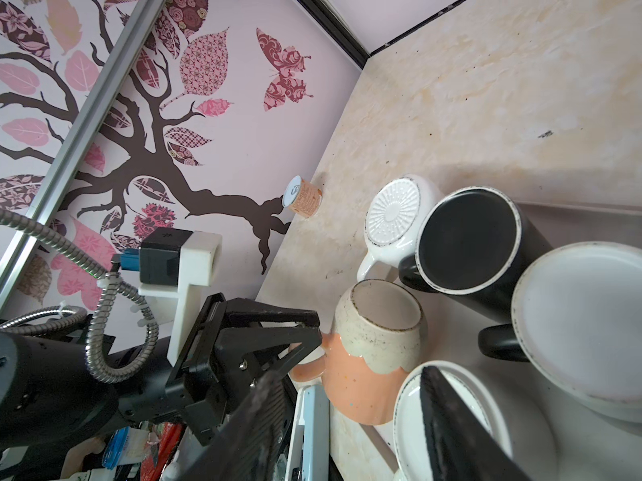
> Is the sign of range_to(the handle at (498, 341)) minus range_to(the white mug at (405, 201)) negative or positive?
Negative
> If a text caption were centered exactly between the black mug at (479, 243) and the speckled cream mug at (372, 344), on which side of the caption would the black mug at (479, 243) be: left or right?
Right
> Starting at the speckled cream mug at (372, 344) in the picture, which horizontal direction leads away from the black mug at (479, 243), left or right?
Left
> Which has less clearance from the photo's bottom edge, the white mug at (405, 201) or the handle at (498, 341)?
The handle
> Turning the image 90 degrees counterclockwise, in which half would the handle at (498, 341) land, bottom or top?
Top
